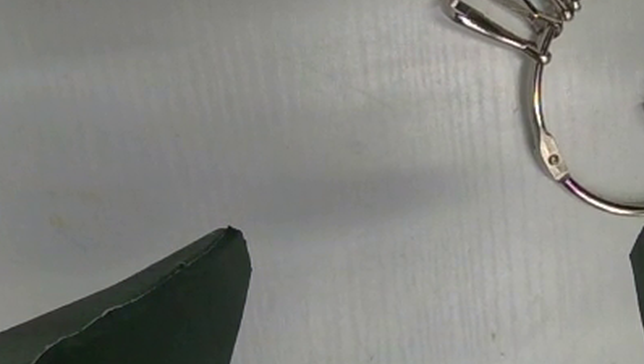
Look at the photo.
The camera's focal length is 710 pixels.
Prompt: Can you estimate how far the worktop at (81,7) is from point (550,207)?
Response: approximately 5.9in

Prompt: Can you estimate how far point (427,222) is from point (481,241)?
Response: approximately 0.7in

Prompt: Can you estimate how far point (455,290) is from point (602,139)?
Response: approximately 2.7in

